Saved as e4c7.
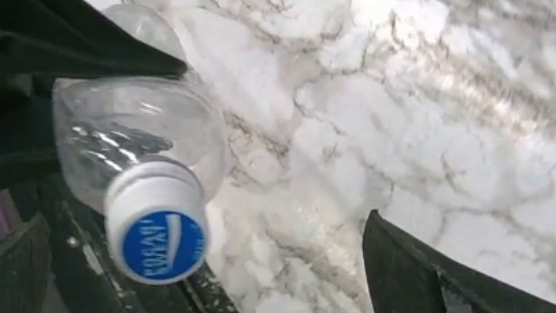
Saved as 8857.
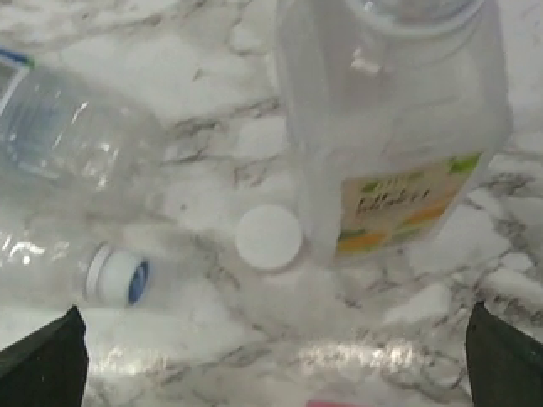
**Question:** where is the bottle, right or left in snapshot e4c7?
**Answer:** left

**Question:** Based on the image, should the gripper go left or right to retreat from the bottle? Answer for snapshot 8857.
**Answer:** left

